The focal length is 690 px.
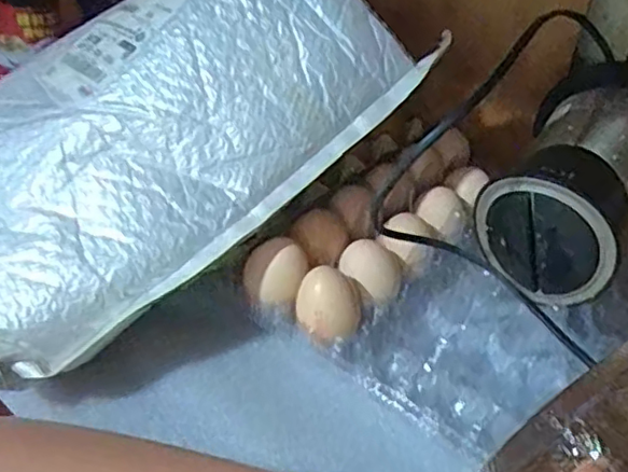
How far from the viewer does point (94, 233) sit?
384 millimetres

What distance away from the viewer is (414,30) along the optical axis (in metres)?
0.607

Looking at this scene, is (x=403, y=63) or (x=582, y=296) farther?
(x=403, y=63)

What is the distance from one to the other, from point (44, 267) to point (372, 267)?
0.653 feet

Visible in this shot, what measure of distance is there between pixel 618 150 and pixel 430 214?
140 millimetres

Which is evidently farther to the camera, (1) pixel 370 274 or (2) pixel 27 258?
(1) pixel 370 274

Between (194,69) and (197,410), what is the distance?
0.654 feet

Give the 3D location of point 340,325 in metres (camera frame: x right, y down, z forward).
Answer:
(0.016, 0.053, 0.410)

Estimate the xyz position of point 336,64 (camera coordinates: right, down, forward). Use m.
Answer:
(0.014, -0.105, 0.417)

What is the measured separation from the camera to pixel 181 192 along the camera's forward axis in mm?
394

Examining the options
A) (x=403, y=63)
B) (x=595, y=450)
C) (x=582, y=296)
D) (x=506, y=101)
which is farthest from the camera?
(x=506, y=101)

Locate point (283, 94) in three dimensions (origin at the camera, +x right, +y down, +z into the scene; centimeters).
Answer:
(-1.8, -8.4, 40.7)

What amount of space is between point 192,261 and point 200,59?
0.119 metres

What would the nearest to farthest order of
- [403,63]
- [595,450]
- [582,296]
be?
[595,450] < [582,296] < [403,63]

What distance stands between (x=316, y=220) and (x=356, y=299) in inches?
2.68

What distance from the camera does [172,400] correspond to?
1.314 ft

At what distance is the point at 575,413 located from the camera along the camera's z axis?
0.353 m

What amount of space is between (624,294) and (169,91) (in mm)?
338

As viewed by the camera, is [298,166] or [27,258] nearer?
[27,258]

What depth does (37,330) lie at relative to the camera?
36.1cm

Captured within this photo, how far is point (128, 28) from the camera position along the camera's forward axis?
0.413 m

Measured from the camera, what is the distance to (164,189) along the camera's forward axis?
399 millimetres

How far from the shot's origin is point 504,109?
0.583 metres
